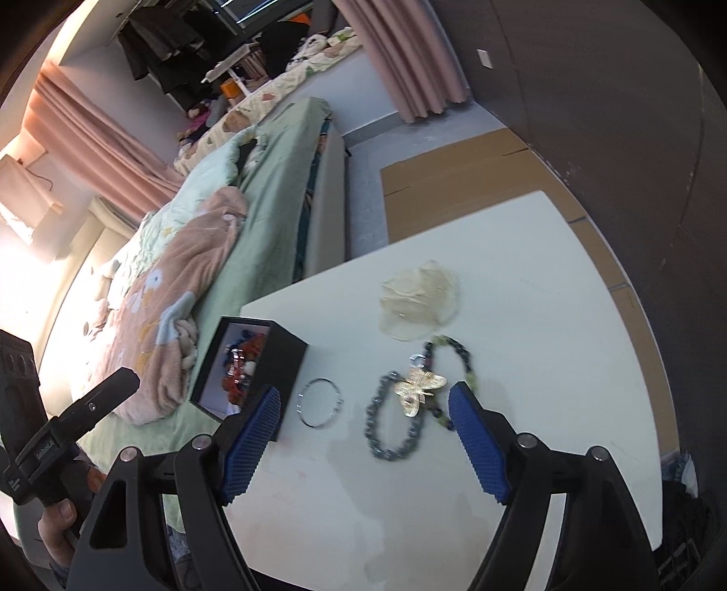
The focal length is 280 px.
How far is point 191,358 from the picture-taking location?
415 mm

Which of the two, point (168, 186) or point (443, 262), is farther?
point (168, 186)

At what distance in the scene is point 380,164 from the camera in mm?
1284

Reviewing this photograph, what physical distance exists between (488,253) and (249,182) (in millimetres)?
768

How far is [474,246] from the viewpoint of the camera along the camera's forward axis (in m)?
0.261

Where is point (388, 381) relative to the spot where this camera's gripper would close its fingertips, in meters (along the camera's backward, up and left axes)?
(-0.112, -0.025, -0.021)

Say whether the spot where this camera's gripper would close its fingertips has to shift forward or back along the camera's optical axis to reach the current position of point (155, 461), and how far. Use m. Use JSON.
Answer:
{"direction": "back", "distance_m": 0.068}

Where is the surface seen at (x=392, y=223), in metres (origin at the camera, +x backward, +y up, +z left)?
(-1.023, 0.333, -0.110)

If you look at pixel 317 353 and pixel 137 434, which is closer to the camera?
pixel 317 353

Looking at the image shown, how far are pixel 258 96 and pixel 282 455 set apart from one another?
5.857ft

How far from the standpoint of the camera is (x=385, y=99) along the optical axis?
4.253ft

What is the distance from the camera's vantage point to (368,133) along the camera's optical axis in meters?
1.486

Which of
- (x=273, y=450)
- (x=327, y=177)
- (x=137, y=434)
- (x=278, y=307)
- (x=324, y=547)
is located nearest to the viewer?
(x=324, y=547)

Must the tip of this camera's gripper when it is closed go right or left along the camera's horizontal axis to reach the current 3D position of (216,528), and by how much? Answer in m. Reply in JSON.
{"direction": "left", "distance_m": 0.033}

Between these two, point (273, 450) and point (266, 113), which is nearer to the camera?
point (273, 450)

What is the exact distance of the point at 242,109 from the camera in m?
1.250

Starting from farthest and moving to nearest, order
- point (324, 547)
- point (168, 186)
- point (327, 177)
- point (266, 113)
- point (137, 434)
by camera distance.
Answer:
point (168, 186) → point (266, 113) → point (327, 177) → point (137, 434) → point (324, 547)

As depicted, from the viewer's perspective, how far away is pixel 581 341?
0.168 metres

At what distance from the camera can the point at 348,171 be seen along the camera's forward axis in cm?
141.1

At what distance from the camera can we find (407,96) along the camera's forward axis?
1155mm

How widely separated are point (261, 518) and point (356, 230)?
41.34 inches

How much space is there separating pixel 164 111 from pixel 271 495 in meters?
2.809

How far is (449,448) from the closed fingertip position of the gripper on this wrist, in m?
0.111

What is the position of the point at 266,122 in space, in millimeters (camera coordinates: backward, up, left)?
(-1248, 1070, 545)

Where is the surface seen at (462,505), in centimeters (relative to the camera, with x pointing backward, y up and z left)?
(-16.0, -14.3, -7.3)

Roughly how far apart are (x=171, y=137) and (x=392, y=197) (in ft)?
6.583

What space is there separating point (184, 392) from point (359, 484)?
0.355m
